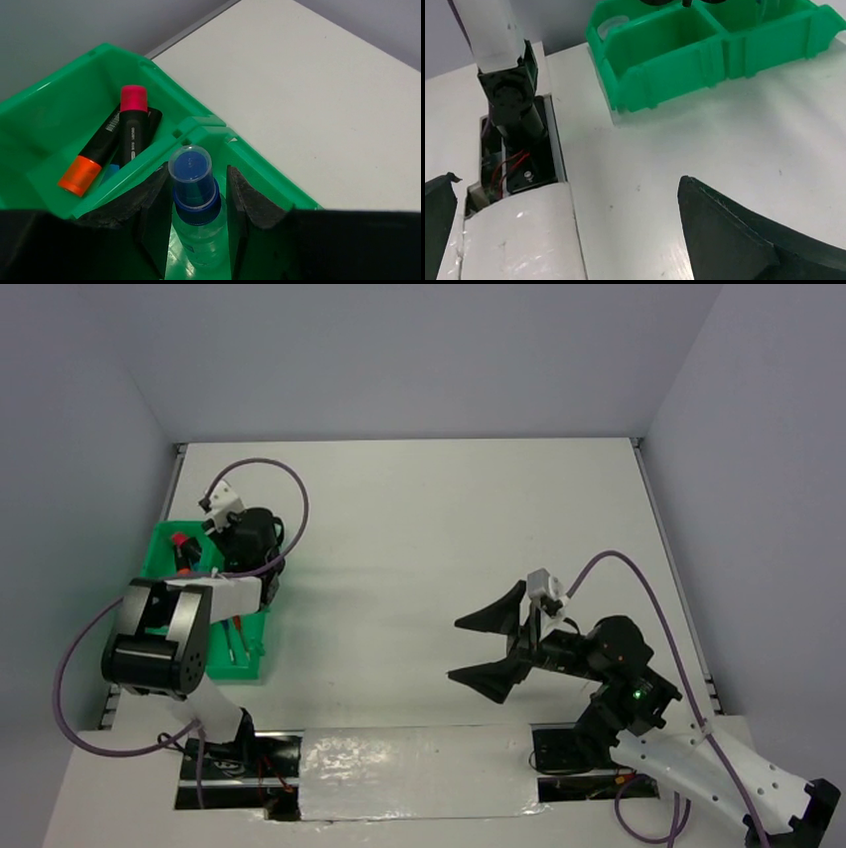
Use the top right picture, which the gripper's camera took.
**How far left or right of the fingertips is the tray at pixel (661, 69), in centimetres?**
right: 11.3 centimetres

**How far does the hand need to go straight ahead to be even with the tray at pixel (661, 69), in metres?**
0.327 metres

